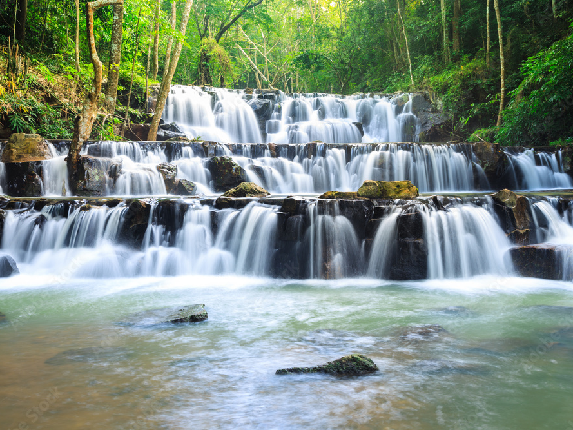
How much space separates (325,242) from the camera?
7416 mm

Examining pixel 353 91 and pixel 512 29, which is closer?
pixel 512 29

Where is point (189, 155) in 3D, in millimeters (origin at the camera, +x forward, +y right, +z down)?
(12106, -2792, -1734)

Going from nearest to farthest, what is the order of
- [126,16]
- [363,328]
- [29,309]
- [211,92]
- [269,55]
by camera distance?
[363,328], [29,309], [126,16], [211,92], [269,55]

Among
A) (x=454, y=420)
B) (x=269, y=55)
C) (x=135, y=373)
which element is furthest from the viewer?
(x=269, y=55)

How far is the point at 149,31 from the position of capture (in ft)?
50.6

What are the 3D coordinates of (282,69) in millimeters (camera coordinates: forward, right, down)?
(33695, -302, -11713)

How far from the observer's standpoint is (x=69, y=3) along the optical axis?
45.5 feet

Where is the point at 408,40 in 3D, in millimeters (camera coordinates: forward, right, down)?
(23757, 6974, -9955)

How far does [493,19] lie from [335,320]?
18.9m

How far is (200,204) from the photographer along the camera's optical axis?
809 centimetres

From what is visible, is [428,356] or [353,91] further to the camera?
[353,91]

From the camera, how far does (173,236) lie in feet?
26.0

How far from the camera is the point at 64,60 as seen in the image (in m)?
14.6

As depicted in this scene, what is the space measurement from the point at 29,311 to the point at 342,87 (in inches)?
1012

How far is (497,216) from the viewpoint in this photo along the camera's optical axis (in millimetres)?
7638

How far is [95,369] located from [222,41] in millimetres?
28699

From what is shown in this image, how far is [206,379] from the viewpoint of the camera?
10.4 ft

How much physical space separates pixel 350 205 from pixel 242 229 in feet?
6.74

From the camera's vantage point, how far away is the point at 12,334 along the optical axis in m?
4.23

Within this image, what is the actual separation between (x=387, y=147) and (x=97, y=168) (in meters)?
7.82

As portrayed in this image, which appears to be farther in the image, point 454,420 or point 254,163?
point 254,163

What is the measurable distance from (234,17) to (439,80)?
46.9 feet
